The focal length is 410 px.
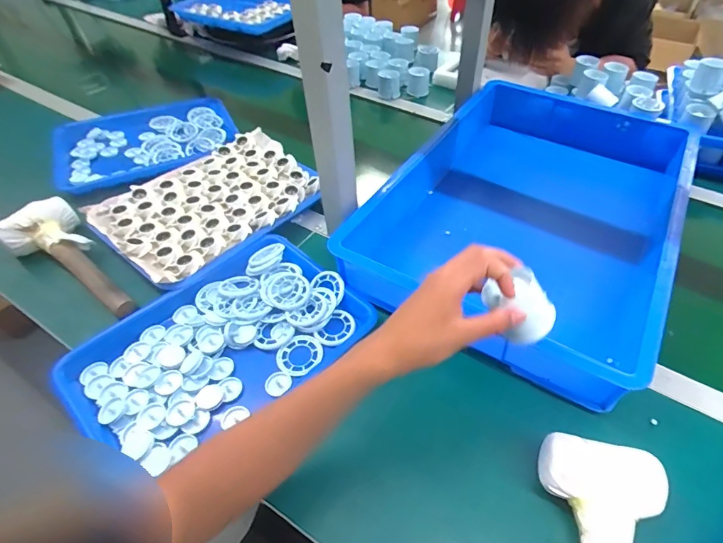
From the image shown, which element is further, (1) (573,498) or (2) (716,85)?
(2) (716,85)

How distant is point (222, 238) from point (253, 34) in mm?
814

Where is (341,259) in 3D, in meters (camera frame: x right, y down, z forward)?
(-0.026, -0.018, 0.587)

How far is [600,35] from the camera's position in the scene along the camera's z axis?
1.014 metres

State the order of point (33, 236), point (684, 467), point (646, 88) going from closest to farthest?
point (684, 467) → point (33, 236) → point (646, 88)

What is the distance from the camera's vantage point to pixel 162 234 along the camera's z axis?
2.237 ft

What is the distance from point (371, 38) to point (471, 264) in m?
1.060

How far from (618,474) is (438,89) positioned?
0.993 m

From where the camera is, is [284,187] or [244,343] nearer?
[244,343]

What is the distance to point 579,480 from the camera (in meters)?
0.389

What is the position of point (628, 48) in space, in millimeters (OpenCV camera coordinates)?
(707, -591, 1031)

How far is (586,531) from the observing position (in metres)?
0.370

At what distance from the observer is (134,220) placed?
715 mm

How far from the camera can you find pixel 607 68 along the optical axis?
0.878 meters

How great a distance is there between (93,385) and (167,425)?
0.117 meters

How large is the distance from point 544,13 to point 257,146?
0.689 meters

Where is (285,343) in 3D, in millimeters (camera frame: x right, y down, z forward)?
(-98, 95, 561)

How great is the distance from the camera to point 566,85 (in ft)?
3.085

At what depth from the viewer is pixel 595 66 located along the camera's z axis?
0.892m

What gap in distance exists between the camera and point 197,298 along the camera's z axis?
61.4 centimetres

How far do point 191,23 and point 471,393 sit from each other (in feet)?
4.491

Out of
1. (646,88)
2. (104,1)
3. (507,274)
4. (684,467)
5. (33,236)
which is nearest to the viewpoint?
(507,274)

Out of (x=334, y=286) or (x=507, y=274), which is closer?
(x=507, y=274)
